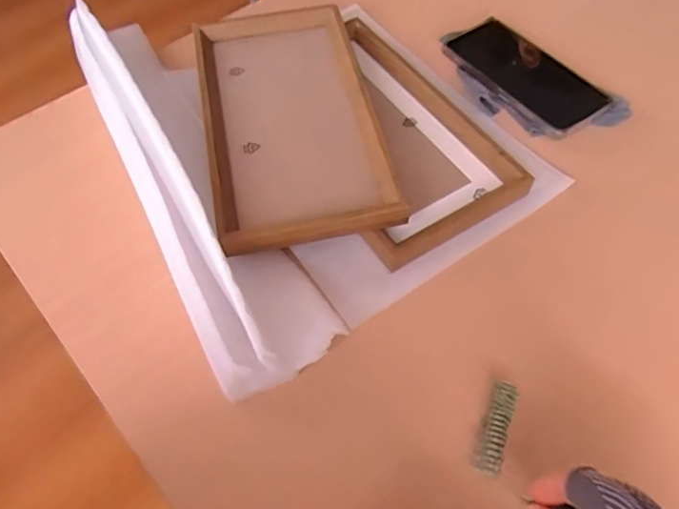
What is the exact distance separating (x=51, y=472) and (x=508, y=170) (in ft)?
3.315

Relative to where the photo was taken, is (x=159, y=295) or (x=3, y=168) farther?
(x=3, y=168)

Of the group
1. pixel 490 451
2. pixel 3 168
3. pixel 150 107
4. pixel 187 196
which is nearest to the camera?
pixel 490 451

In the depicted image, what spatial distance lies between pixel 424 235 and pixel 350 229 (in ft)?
0.211

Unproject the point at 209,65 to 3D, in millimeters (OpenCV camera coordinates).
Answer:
(-121, -176, 513)

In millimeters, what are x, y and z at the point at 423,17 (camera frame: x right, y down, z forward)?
(94, -264, 618)

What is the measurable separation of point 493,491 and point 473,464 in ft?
0.066

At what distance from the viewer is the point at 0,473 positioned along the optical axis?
1.037 m

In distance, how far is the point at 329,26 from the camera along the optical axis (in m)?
0.539

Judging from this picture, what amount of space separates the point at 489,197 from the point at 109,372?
0.328 metres

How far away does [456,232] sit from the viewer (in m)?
0.454

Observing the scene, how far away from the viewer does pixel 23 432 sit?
1087mm

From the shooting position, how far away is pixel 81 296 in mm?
435

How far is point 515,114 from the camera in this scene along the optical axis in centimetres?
52.7

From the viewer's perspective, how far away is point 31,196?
1.580ft

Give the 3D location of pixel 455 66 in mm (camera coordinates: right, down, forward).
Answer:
(118, -191, 563)

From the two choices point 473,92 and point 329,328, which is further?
point 473,92

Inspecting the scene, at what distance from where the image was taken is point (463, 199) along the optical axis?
18.40 inches

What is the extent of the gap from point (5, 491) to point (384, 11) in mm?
1052

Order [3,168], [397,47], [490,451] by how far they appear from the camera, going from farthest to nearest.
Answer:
[397,47], [3,168], [490,451]

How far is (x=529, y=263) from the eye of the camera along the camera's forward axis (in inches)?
17.26

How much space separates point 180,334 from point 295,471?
0.128 m
